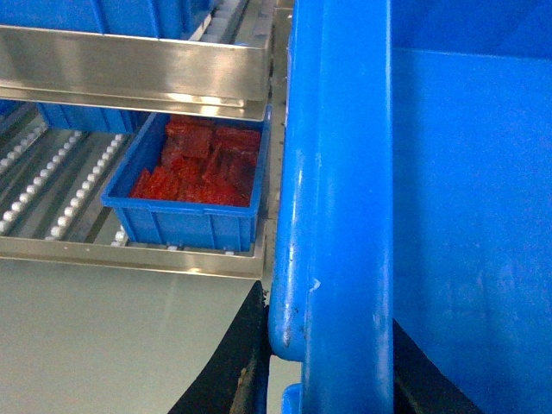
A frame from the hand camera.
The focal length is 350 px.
depth gap the smaller blue box seen at column 191, row 194 vs pixel column 530, row 279: 72.1 cm
nearer of pixel column 117, row 170 and pixel column 373, row 247: Pixel column 373, row 247
pixel column 327, row 216 distance from lens: 6.8 cm
pixel column 35, row 143 depth (from camera): 121.0 cm
